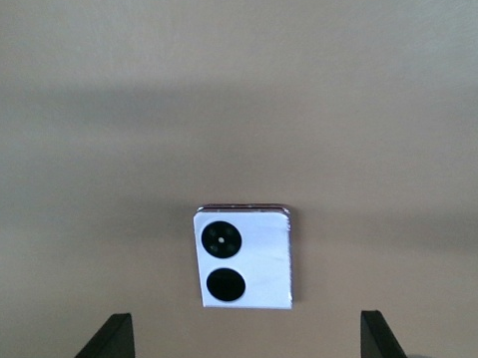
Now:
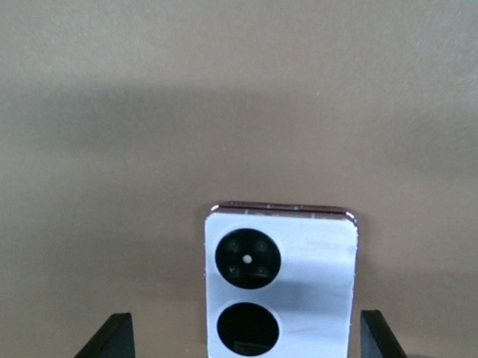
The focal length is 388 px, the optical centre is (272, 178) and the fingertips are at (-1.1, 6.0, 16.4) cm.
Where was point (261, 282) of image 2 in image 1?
[231, 253]
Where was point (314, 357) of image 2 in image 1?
[269, 300]
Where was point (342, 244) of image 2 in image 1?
[278, 227]
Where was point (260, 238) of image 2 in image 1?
[228, 227]
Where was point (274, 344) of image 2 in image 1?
[243, 293]
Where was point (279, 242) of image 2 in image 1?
[240, 228]
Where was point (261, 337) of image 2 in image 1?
[235, 289]
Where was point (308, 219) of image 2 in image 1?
[256, 213]
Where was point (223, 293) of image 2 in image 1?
[208, 262]
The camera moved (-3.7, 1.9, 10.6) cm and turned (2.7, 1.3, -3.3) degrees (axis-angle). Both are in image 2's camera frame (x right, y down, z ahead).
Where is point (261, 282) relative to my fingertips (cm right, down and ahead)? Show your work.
Match in image 1: (231, 253)
Lens distortion: small
Without the rotation = (231, 253) rotated by (-2.7, -1.3, 3.3) degrees = (217, 270)
Shift in x = 217 − 261 = -44 px
Pixels from centre = 217 − 272 = -55 px
Depth = (focal length × move right − pixels from centre × move ahead) ÷ shift = (388 × (-3.7) − (-55) × 10.6) ÷ (-44) = (-1435.6 − (-583)) ÷ (-44) = -852.6 ÷ (-44) = 19.4 cm
Right of the camera = (x − centre x) × depth ÷ focal length = (261 − 272) × 19.4 ÷ 388 = -0.5 cm
Down from the camera = (y − centre y) × depth ÷ focal length = (282 − 178) × 19.4 ÷ 388 = 5.2 cm
From the fingertips = (right, down, depth) − fingertips = (-0.5, 5.2, 19.4) − (-1.1, 6.0, 16.4) = (0.6, -0.8, 3.0) cm
Would the fingertips close on that exact spot? no
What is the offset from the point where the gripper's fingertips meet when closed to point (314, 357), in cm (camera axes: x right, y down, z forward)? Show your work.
Match in image 1: (269, 300)
Lens distortion: small
Without the rotation = (269, 300) rotated by (-2.7, -1.3, 3.3) degrees = (252, 320)
Shift in x = 252 − 314 = -62 px
Pixels from centre = 252 − 272 = -20 px
Depth = (focal length × move right − pixels from centre × move ahead) ÷ shift = (388 × (-3.7) − (-20) × 10.6) ÷ (-62) = (-1435.6 − (-212)) ÷ (-62) = -1223.6 ÷ (-62) = 19.7 cm
Right of the camera ≈ 2.2 cm
Down from the camera ≈ 9.3 cm
From the fingertips = (right, down, depth) − fingertips = (2.2, 9.3, 19.7) − (-1.1, 6.0, 16.4) = (3.3, 3.3, 3.3) cm
Would the fingertips close on that exact spot? no
